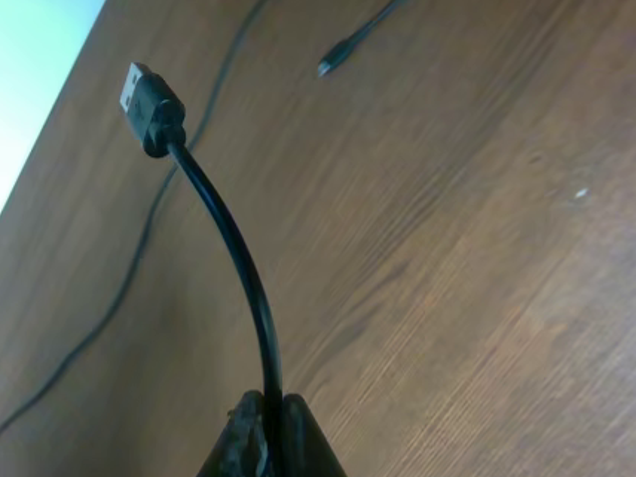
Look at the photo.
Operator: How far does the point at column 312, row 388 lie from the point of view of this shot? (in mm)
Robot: Around 352 mm.
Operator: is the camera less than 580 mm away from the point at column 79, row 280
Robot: Yes.
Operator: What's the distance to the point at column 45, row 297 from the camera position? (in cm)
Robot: Around 47.8 cm.
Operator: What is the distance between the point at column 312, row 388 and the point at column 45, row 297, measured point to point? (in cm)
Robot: Around 31.0 cm.
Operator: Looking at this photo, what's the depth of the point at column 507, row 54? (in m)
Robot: Around 0.328 m.
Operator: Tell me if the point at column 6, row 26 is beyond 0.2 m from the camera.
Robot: Yes.
